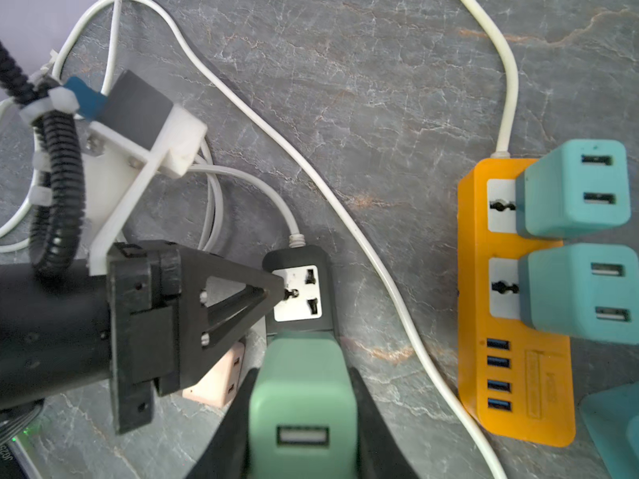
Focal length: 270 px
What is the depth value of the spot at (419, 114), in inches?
9.3 in.
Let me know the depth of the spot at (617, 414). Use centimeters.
17.7 cm.
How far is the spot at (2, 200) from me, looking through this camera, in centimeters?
28.8 cm.
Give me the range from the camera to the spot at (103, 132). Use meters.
0.116 m.
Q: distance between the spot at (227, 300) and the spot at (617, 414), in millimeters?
249 mm.
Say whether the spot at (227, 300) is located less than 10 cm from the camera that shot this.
Nope.
